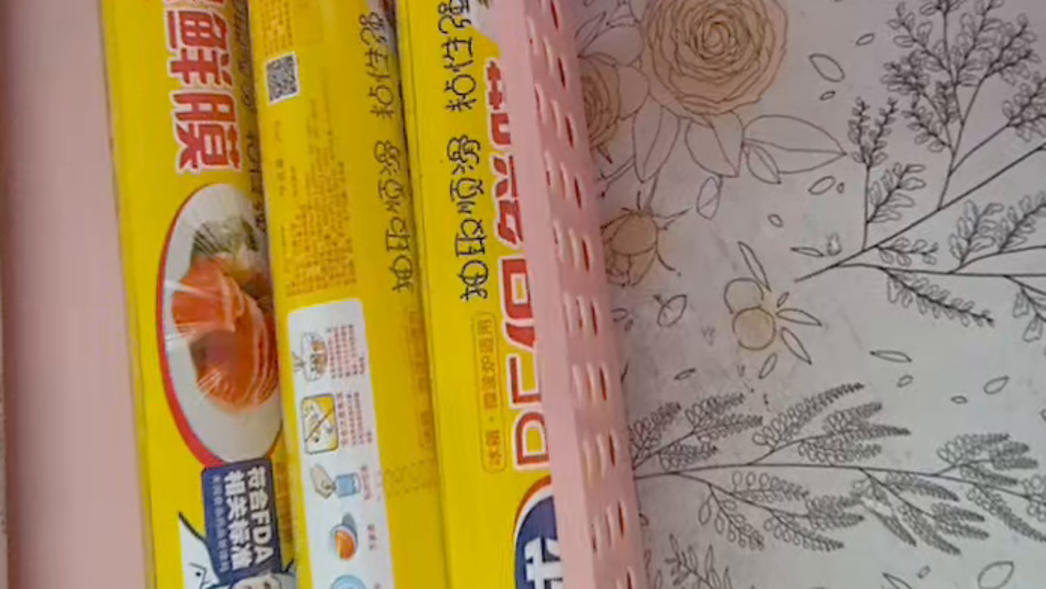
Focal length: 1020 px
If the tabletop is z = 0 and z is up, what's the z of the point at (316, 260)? about 40 millimeters
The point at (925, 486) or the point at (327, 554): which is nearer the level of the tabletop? the point at (925, 486)
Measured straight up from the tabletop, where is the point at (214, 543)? about 37 millimeters
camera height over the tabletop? about 264 millimeters
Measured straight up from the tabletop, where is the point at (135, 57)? about 44 millimeters
